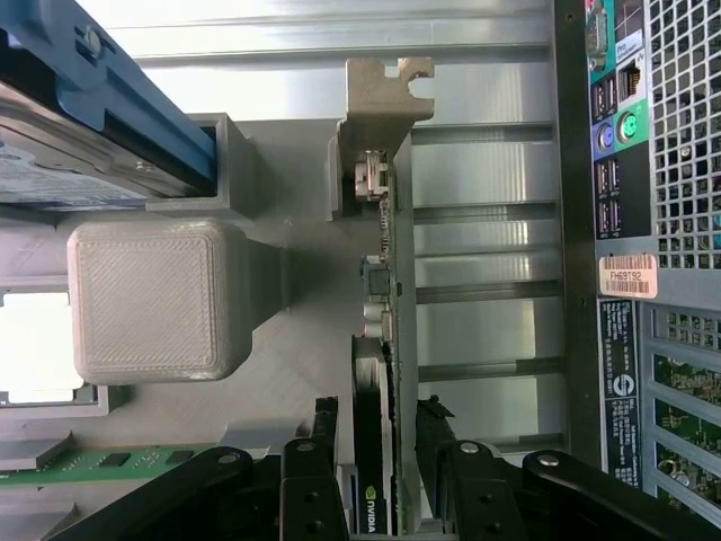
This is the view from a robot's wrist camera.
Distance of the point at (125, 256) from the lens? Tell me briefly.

Looks like 7.4 centimetres.

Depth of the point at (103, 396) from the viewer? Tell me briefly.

20.0 centimetres from the camera.

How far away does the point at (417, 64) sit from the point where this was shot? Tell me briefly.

9.4 centimetres.

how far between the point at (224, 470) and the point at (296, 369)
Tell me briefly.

Around 12.5 centimetres, point to point.

